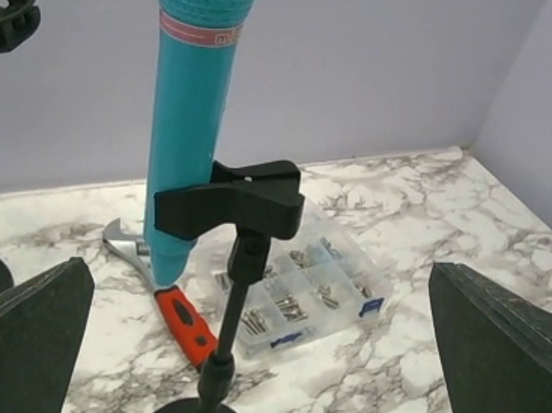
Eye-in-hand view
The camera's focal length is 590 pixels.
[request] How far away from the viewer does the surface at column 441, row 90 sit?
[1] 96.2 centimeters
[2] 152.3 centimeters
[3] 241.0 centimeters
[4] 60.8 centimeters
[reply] [1] 96.2 centimeters
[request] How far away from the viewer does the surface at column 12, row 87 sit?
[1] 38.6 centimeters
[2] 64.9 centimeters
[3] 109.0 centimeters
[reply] [2] 64.9 centimeters
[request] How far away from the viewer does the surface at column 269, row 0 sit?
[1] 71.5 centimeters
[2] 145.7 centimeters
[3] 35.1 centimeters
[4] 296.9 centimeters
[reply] [1] 71.5 centimeters
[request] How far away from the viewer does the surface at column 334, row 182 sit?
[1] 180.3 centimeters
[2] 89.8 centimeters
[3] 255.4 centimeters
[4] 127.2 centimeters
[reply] [2] 89.8 centimeters
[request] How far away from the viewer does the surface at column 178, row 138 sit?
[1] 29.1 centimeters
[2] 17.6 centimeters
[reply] [1] 29.1 centimeters
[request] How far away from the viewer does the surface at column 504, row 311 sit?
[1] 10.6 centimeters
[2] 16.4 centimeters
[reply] [1] 10.6 centimeters
